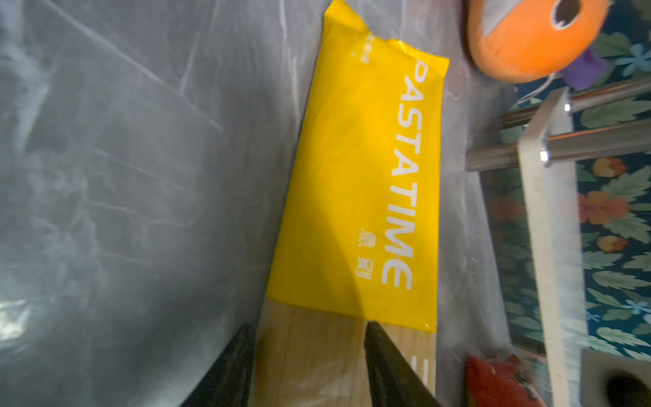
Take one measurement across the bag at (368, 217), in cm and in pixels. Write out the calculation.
True size ≈ 15.2 cm
Endpoints: (350, 315), (403, 43)
Size in pixels = √((403 - 350)² + (315 - 43)²) = 277 px
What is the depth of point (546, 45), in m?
0.209
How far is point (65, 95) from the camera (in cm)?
7.5
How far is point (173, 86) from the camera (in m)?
0.093
